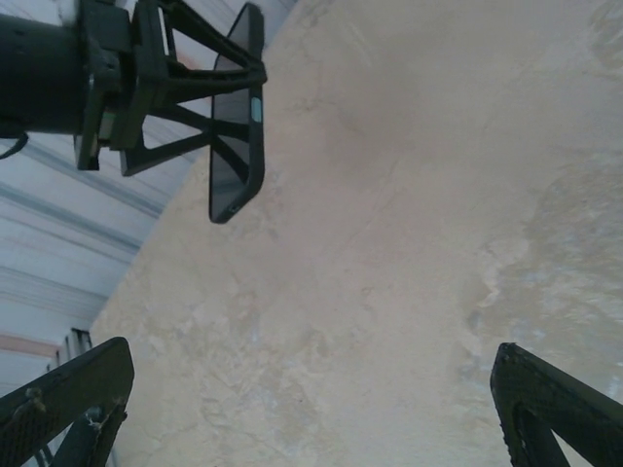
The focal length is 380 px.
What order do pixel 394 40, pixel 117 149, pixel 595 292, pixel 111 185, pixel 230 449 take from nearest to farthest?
pixel 595 292, pixel 117 149, pixel 230 449, pixel 394 40, pixel 111 185

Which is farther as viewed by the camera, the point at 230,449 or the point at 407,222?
the point at 230,449

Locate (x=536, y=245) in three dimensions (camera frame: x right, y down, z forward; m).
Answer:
(0.136, 0.009, 0.228)

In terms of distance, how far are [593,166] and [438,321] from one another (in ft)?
0.428

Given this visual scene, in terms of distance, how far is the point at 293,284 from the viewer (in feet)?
1.138

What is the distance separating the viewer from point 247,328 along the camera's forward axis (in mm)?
363

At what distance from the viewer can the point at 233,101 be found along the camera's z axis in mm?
256

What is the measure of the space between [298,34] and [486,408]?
0.524 m

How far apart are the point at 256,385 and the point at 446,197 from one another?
0.716ft

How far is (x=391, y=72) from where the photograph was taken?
0.380m

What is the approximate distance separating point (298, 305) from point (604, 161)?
0.238 meters

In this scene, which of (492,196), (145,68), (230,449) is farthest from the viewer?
(230,449)

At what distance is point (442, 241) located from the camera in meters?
0.269

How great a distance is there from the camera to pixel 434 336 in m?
0.245

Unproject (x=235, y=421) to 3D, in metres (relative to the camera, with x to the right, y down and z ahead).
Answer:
(-0.063, 0.163, 0.325)

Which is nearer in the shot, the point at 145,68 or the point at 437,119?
the point at 145,68

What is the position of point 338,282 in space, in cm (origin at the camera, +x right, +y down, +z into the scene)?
(2.4, 4.2, 31.5)

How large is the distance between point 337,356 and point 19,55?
259mm

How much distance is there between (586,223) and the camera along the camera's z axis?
21.5cm

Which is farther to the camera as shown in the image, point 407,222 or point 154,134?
point 154,134

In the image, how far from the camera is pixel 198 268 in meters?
0.466

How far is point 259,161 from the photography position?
224 mm

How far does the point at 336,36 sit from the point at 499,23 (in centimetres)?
21.7
